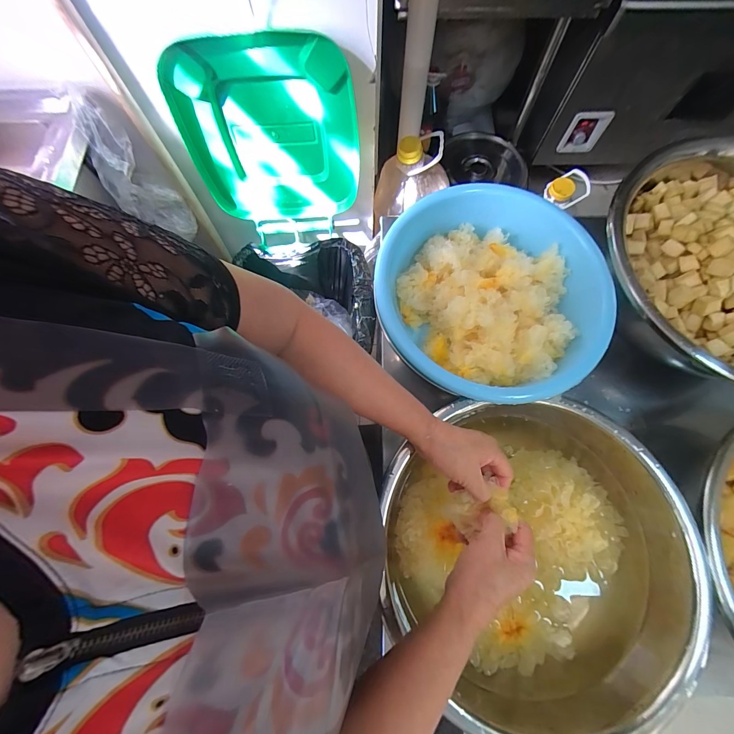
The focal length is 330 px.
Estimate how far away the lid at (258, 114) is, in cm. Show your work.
Endpoints: (161, 92), (354, 92)
Real span ≈ 43.1 cm
Apparent span = 354 − 161 = 193 px
Distance from the camera = focal length × real span / apparent span = 330 × 43.1 / 193 = 73.7 cm
